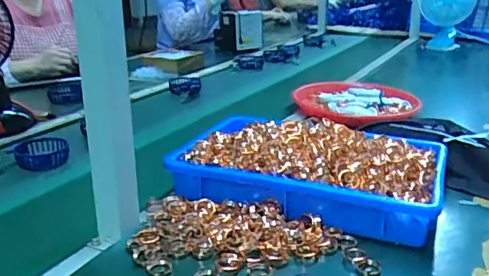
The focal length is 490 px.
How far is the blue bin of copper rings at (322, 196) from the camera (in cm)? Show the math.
Edges: (166, 155), (444, 202)
Actual span ≈ 41.6 cm
Span in the image = √((444 − 166)² + (202 − 155)²) = 282 px
Distance = focal length × actual span ÷ span in the image = 490 × 41.6 ÷ 282 = 72.3 cm
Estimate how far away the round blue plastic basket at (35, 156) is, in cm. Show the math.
Edges: (14, 159), (69, 147)
Actual span ≈ 9.6 cm
Span in the image = √((69 − 14)² + (159 − 147)²) = 56 px
Distance = focal length × actual span ÷ span in the image = 490 × 9.6 ÷ 56 = 84.0 cm
